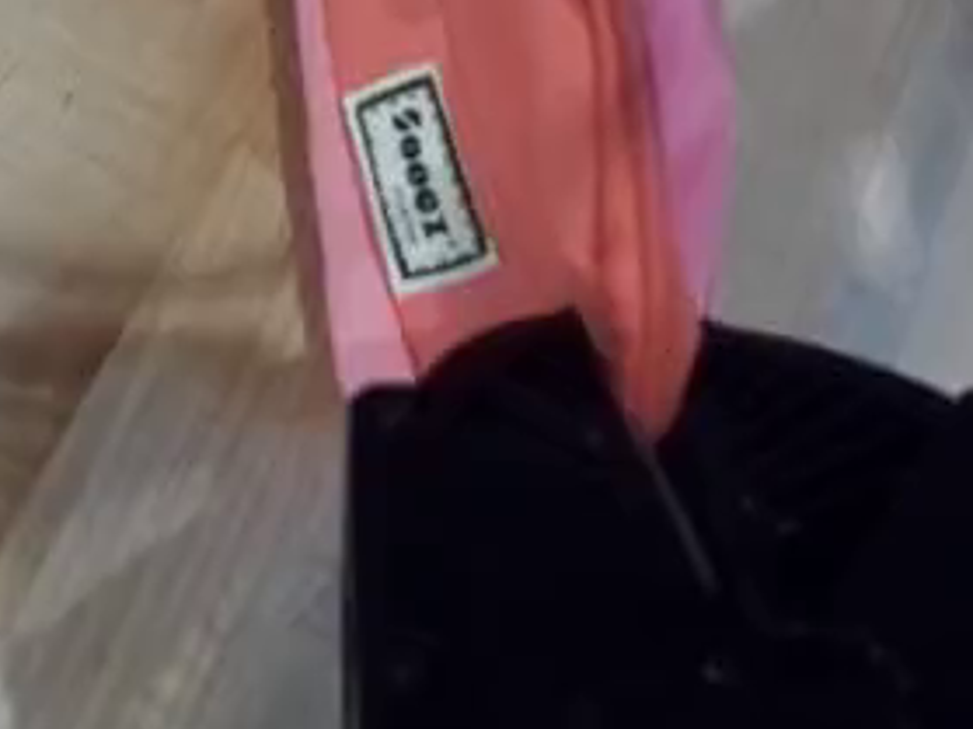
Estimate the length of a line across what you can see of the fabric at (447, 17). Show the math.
Actual size ≈ 6.7 cm
Edge pixels: (296, 25), (721, 4)
Apparent size = sqrt((721 - 296)^2 + (25 - 4)^2) = 426 px
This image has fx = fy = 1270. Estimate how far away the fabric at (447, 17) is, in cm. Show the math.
Depth = focal length * actual size / apparent size = 1270 * 6.7 / 426 = 20.0 cm
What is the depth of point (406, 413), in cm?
15.8
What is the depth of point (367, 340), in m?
0.207
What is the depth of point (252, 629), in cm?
23.7
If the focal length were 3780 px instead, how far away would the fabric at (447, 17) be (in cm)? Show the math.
Depth = focal length * actual size / apparent size = 3780 * 6.7 / 426 = 59.5 cm
